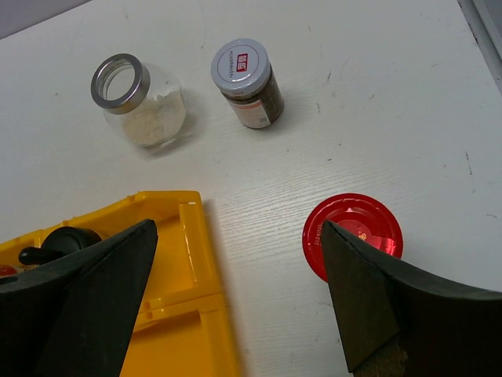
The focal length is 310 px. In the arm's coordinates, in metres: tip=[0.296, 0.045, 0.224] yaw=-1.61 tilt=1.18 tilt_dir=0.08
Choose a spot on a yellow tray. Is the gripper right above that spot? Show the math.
Yellow tray: at (182, 337)
Spot straight below the gripper: (298, 257)
Error right in the image ≈ -0.139 m
Error up in the image ≈ -0.091 m
Image right, in the arm's axes = (cos(yaw), sin(yaw)) = (cos(-1.61), sin(-1.61)) = (-0.039, -0.999)
Image up, in the arm's axes = (-sin(yaw), cos(yaw)) = (0.999, -0.039)
Move = error right · image right + error up · image up = -0.139 · (-0.039, -0.999) + (-0.091) · (0.999, -0.039) = (-0.085, 0.142) m
Target = tip + move = (0.296, 0.045) + (-0.085, 0.142) = (0.211, 0.187) m
Length of the move = √((-0.085)² + 0.142²) = 0.165 m
Lined up (within 0.02 m)? 0.165 ≥ 0.02, so no
